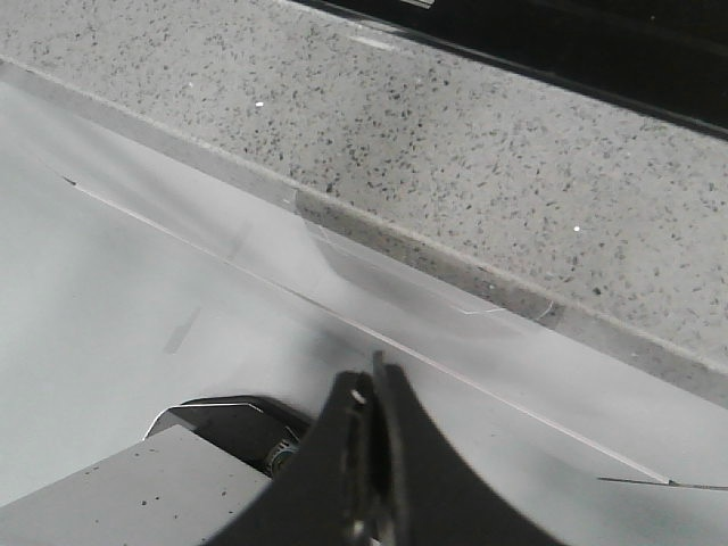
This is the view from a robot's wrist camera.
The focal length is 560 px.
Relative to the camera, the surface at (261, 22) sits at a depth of 27.4 cm.
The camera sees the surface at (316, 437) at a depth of 8.6 cm.
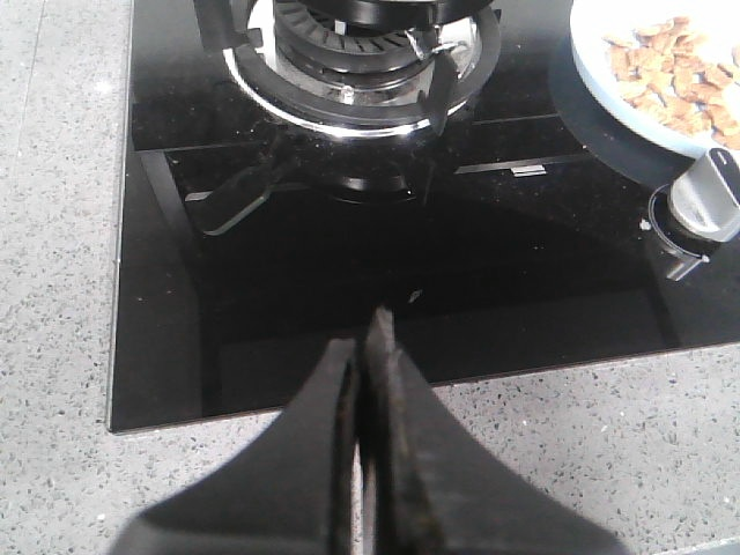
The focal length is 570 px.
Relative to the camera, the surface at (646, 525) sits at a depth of 24.5 cm.
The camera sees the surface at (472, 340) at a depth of 28.1 cm.
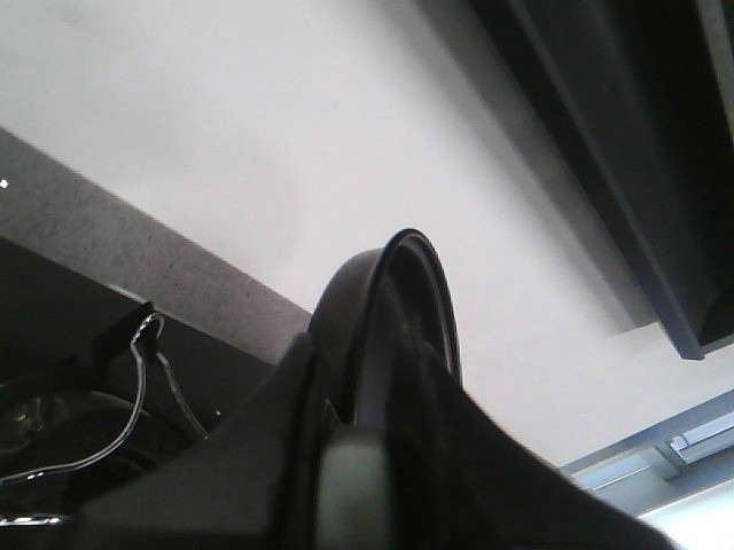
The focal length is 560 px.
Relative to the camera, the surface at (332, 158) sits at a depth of 48.1 cm.
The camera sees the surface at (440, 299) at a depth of 24.1 cm.
